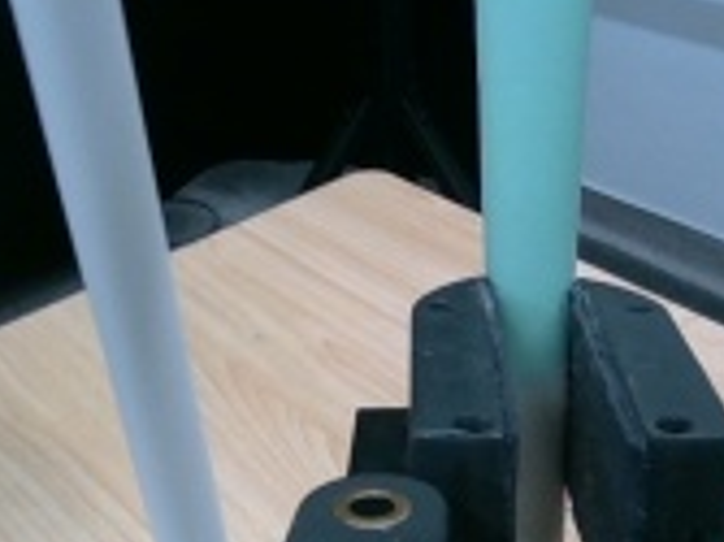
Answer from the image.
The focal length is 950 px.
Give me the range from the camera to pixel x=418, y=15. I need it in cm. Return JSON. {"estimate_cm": 165.8}
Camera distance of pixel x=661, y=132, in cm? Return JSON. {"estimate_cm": 167.7}
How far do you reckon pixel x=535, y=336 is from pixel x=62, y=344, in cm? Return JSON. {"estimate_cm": 54.6}
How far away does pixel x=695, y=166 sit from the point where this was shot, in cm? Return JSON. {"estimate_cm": 165.2}
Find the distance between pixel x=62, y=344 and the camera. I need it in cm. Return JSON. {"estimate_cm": 60.4}
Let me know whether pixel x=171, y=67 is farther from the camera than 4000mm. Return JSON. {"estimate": false}
